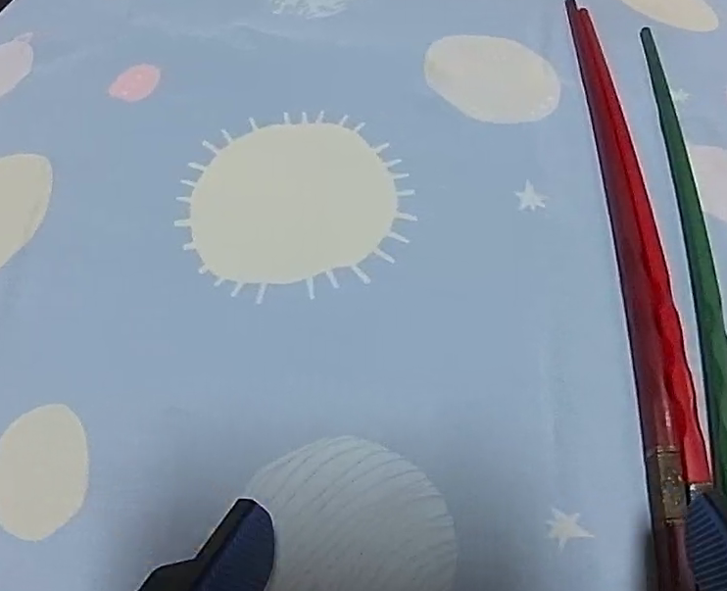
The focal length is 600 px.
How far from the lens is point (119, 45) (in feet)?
0.727

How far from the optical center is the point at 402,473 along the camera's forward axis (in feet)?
0.432

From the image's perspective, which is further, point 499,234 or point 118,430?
point 499,234

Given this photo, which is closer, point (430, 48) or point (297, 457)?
point (297, 457)

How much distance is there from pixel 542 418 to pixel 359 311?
0.174 ft

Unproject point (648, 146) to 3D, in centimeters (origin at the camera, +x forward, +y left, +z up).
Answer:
(18.4, -9.5, 5.2)

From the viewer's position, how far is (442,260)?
16.2 cm

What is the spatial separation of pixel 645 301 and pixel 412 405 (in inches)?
2.72

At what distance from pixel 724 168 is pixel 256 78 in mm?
168

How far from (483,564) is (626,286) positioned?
0.085 metres

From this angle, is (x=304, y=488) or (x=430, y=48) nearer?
(x=304, y=488)

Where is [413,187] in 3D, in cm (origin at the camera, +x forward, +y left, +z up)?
(17.6, -1.4, 3.2)

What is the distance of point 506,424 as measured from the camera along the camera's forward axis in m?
0.136

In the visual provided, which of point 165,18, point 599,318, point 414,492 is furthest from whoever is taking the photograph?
point 165,18

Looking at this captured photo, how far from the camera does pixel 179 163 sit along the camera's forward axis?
0.604 ft

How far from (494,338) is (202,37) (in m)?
0.167

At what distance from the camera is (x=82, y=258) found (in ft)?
0.547

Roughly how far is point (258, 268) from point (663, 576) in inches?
5.05

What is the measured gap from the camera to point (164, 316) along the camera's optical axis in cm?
15.6

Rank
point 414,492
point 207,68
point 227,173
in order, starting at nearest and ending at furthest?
1. point 414,492
2. point 227,173
3. point 207,68

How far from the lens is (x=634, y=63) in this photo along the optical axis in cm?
21.0

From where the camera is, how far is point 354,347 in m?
0.149

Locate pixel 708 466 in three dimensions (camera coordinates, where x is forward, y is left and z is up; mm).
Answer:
(125, -83, -42)
